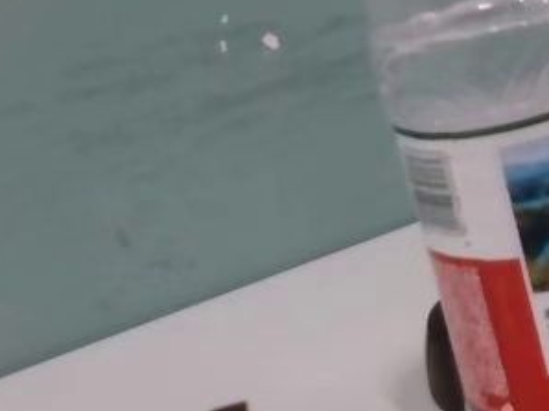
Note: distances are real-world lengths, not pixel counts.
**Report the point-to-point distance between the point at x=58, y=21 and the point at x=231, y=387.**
about 20.1 cm

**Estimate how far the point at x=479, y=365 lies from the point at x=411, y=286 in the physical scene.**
about 22.2 cm

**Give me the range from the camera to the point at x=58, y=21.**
about 54.2 cm

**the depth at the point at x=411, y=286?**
about 54.4 cm

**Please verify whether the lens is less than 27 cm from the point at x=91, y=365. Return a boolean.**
false

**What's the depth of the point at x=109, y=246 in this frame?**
about 57.2 cm

